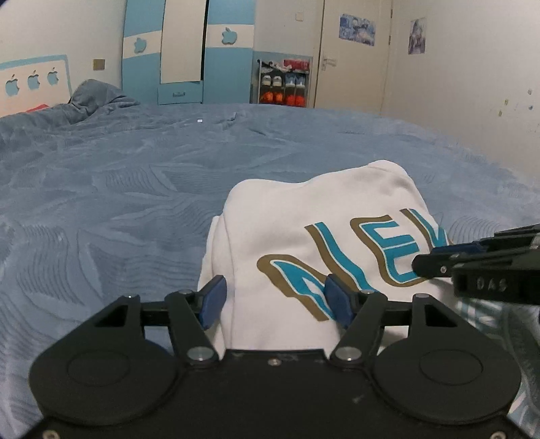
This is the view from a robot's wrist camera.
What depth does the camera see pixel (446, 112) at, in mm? Estimated at 1924 mm.
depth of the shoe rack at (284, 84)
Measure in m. It's roughly 2.723 m from the lens.
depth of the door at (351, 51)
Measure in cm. Somewhere near 269.6 cm.
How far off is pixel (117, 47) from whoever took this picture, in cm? Roughly 170.7 cm from the viewpoint.
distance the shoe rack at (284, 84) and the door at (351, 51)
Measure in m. Roughly 1.131 m in a straight line.
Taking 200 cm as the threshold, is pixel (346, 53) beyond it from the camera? Yep
